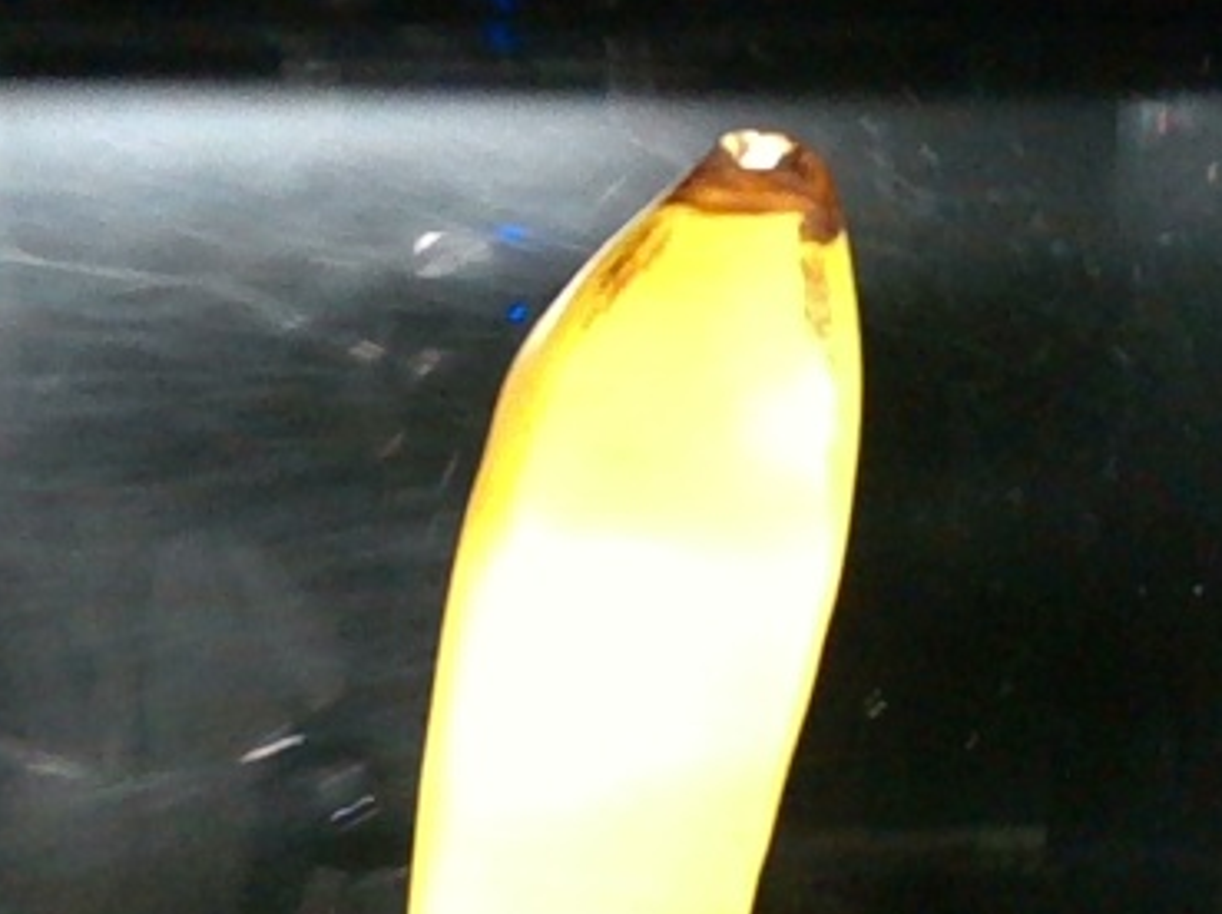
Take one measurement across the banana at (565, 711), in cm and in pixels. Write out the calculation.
Actual size: about 3.1 cm
Edge pixels: (435, 683), (791, 761)
Size in the image = sqrt((791 - 435)^2 + (761 - 683)^2) = 364 px
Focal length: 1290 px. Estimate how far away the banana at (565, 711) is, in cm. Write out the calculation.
Depth = focal length * actual size / size in the image = 1290 * 3.1 / 364 = 11.0 cm
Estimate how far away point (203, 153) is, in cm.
16.8
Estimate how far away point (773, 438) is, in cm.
10.3
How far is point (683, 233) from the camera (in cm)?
10.4
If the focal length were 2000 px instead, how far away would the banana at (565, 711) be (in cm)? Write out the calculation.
Depth = focal length * actual size / size in the image = 2000 * 3.1 / 364 = 17.0 cm
